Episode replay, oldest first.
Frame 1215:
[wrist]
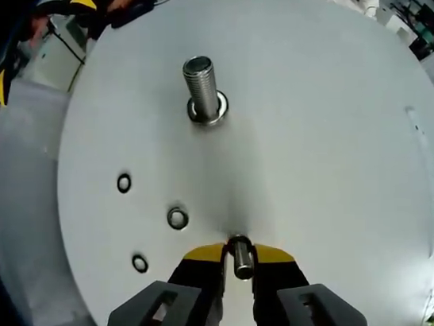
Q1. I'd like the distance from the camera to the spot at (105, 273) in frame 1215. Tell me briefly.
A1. 0.123 m or so.

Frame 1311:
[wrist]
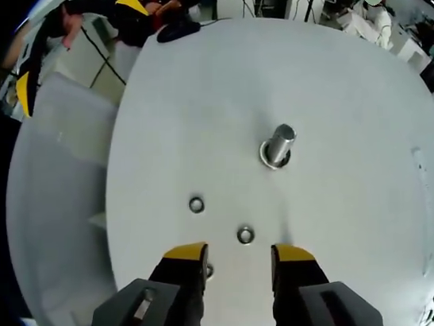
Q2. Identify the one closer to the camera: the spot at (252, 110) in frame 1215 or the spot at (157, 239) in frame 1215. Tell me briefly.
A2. The spot at (157, 239) in frame 1215, I think.

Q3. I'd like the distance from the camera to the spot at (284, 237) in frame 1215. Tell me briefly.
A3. Somewhere near 0.119 m.

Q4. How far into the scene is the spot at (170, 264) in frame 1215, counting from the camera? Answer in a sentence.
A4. The depth is 0.122 m.

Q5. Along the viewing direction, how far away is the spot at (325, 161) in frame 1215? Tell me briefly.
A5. Maybe 0.130 m.

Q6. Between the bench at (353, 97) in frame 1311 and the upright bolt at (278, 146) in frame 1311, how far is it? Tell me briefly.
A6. Estimated: 0.227 m.

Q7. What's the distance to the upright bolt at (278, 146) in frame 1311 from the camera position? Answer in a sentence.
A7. The depth is 0.144 m.

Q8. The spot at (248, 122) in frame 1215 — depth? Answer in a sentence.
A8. It's roughly 0.146 m from the lens.

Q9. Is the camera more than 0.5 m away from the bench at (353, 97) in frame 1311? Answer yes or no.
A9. No.

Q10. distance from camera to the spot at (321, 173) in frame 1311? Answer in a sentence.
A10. I'd say 0.179 m.

